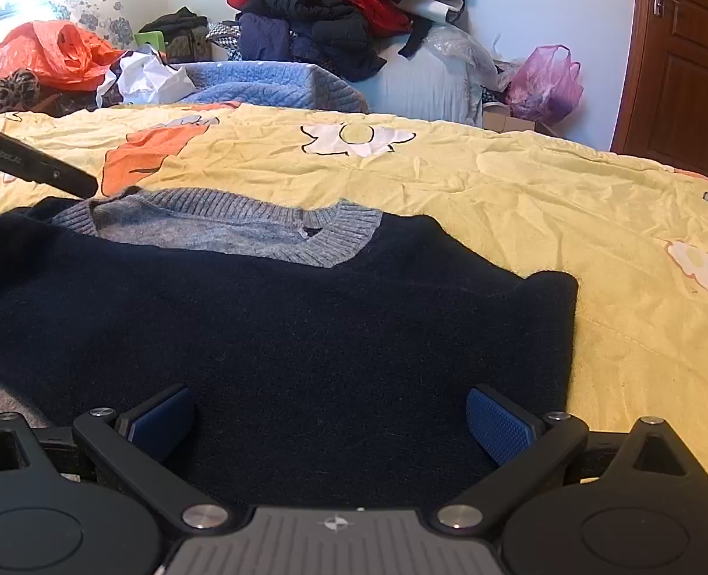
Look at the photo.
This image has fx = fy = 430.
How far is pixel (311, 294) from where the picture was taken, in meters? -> approx. 0.183 meters
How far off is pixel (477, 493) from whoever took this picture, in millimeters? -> approx. 64 millimeters
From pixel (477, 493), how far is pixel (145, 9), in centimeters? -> approx. 297.8 centimeters
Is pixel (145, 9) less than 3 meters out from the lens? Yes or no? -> yes
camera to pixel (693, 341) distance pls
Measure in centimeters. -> approx. 17.0 centimeters
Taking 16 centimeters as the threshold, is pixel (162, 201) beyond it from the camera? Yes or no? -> yes
